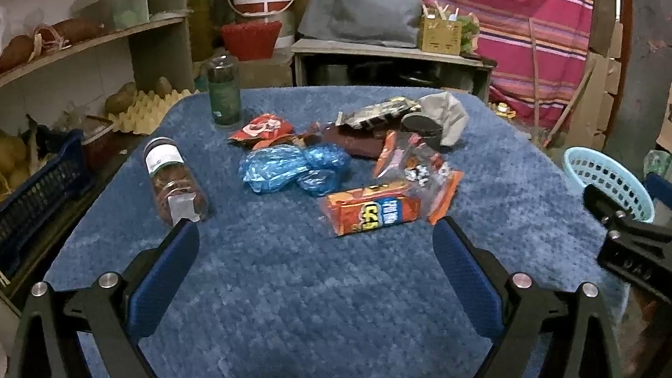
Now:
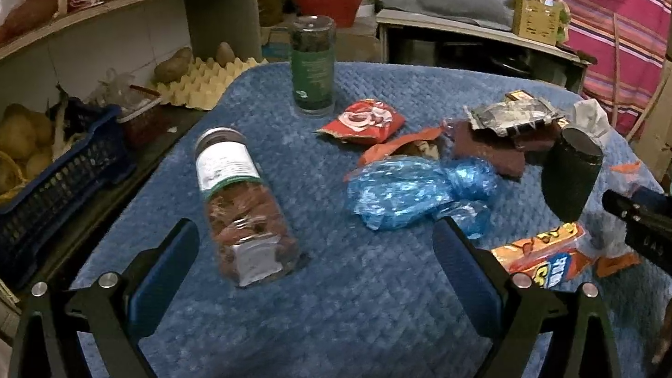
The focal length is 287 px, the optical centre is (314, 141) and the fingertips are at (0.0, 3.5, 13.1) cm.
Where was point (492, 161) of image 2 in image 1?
[349, 146]
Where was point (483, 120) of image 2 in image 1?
[346, 119]
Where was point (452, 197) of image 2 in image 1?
[308, 167]
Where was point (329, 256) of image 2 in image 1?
[228, 209]
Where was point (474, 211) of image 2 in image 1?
[323, 175]
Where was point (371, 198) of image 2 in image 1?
[254, 171]
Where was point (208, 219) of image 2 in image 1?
[153, 188]
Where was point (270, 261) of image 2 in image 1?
[190, 210]
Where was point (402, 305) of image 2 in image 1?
[272, 232]
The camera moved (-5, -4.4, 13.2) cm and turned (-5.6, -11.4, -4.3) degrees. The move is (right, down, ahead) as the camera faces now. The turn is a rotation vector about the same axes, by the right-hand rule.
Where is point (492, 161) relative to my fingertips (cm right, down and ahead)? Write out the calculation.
In image 1: (349, 146)
Lens distortion: too large to triangulate
Depth ≈ 25.2 cm
Right of the camera ≈ 18.3 cm
Down from the camera ≈ 2.1 cm
From the fingertips = (right, down, depth) − fingertips = (18.3, 2.1, 25.2) − (0.0, 3.5, 13.1) = (18.3, -1.4, 12.1) cm
Would closing now pinch that exact spot? no
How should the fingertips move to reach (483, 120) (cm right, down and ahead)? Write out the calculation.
In image 1: (346, 119)
Lens distortion: too large to triangulate
Depth ≈ 27.1 cm
Right of the camera ≈ 18.4 cm
Down from the camera ≈ -2.3 cm
From the fingertips = (right, down, depth) − fingertips = (18.4, -2.3, 27.1) − (0.0, 3.5, 13.1) = (18.4, -5.8, 14.0) cm
Would closing now pinch that exact spot? no
